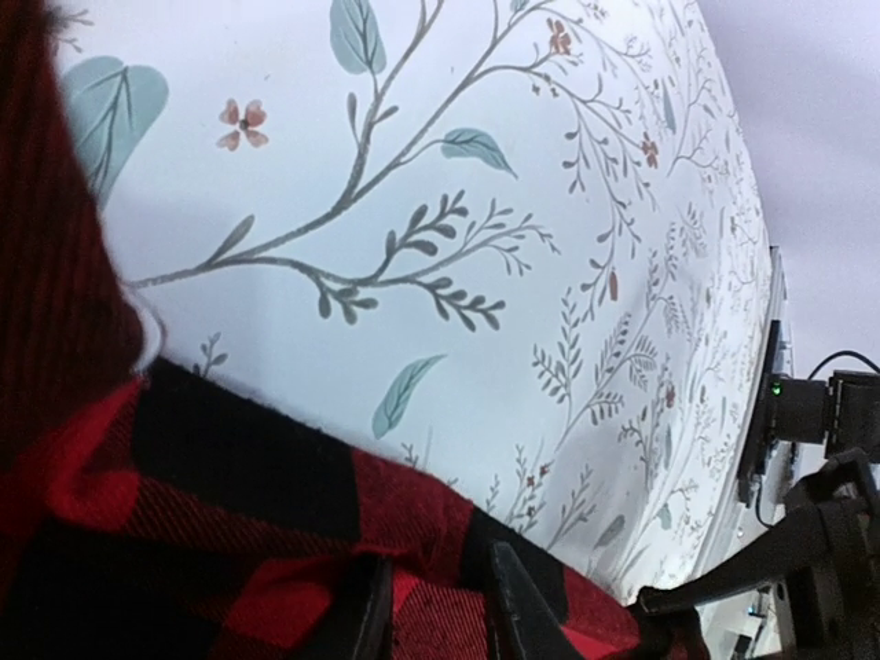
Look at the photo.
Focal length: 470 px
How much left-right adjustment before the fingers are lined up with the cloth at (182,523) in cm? To be in line with the cloth at (182,523), the fingertips should slide 3.9 centimeters left.
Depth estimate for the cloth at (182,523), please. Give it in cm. From the viewpoint of this photo, the cloth at (182,523) is 5.9 centimeters away.
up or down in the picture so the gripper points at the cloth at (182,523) To line up on the cloth at (182,523), the camera view shows the gripper should go up.
